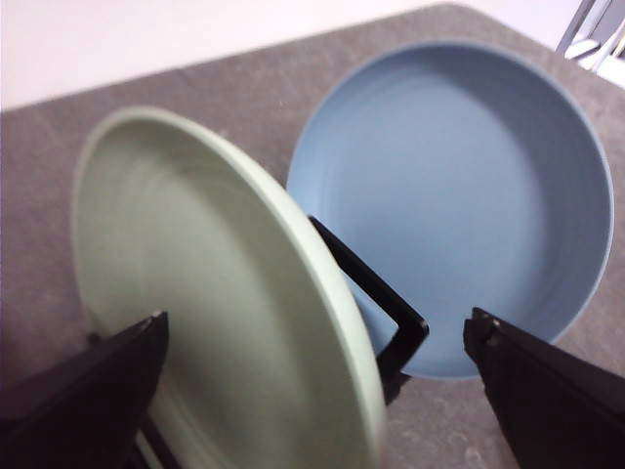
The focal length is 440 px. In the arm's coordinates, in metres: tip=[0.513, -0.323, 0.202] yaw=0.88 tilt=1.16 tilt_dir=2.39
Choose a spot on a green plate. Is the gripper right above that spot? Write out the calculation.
Green plate: pixel (195, 292)
Spot straight below the gripper: (301, 410)
Offset right in the picture ~ -0.052 m
Offset up in the picture ~ 0.058 m
Picture right, in the arm's axes = (cos(yaw), sin(yaw)) = (cos(0.88), sin(0.88)) = (0.637, 0.771)
Picture up, in the arm's axes = (-sin(yaw), cos(yaw)) = (-0.771, 0.637)
Move = offset right * picture right + offset up * picture up = -0.052 * (0.637, 0.771) + 0.058 * (-0.771, 0.637) = (-0.078, -0.003) m
New position = tip + move = (0.513, -0.323) + (-0.078, -0.003) = (0.435, -0.326) m
Length of the move = sqrt((-0.078)**2 + (-0.003)**2) = 0.078 m
Lined up (within 0.02 m)? 0.078 >= 0.02, so no
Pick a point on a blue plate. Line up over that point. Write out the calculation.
Blue plate: pixel (460, 195)
Spot straight below the gripper: (301, 410)
Offset right in the picture ~ 0.096 m
Offset up in the picture ~ 0.139 m
Picture right, in the arm's axes = (cos(yaw), sin(yaw)) = (cos(0.88), sin(0.88)) = (0.637, 0.771)
Picture up, in the arm's axes = (-sin(yaw), cos(yaw)) = (-0.771, 0.637)
Move = offset right * picture right + offset up * picture up = 0.096 * (0.637, 0.771) + 0.139 * (-0.771, 0.637) = (-0.046, 0.163) m
New position = tip + move = (0.513, -0.323) + (-0.046, 0.163) = (0.467, -0.160) m
Length of the move = sqrt((-0.046)**2 + 0.163**2) = 0.169 m
Lined up to begin with (within 0.02 m)? 0.169 >= 0.02, so no
